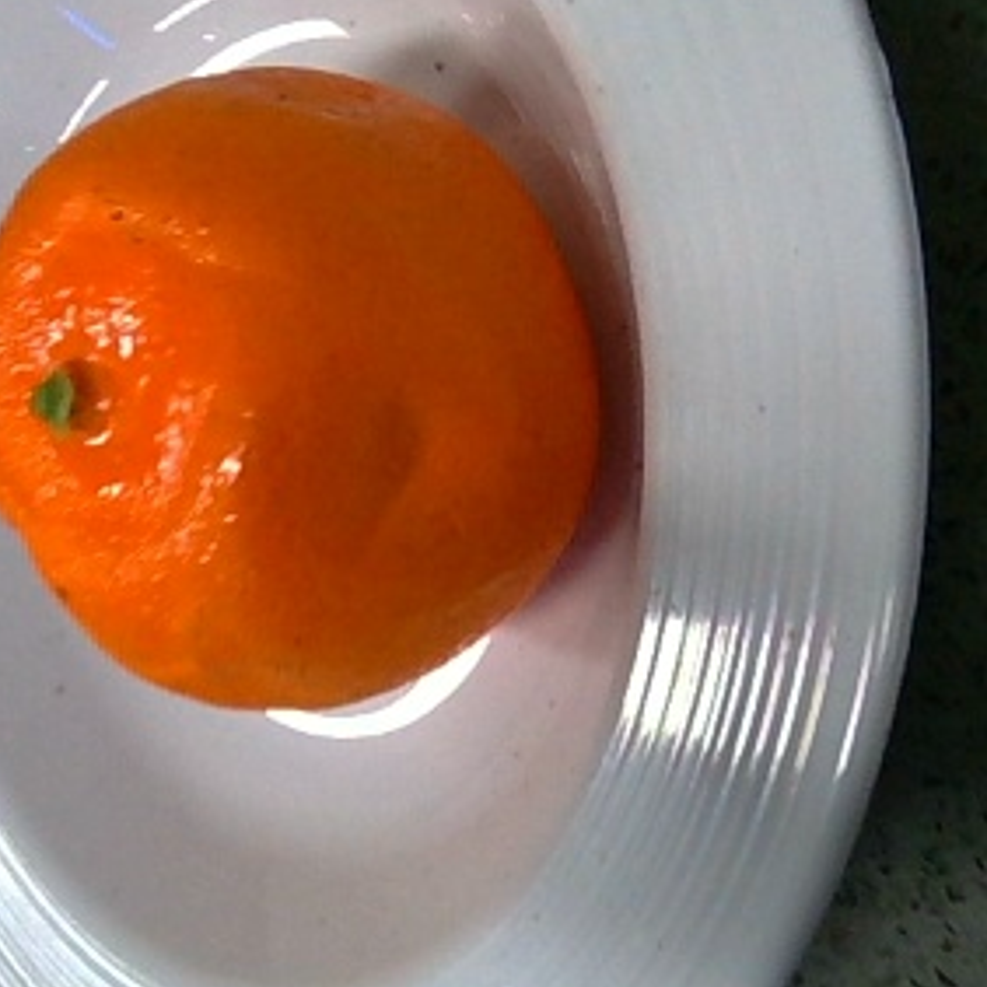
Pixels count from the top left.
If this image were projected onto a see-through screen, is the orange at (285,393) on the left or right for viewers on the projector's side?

left

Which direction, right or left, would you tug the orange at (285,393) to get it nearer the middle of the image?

right

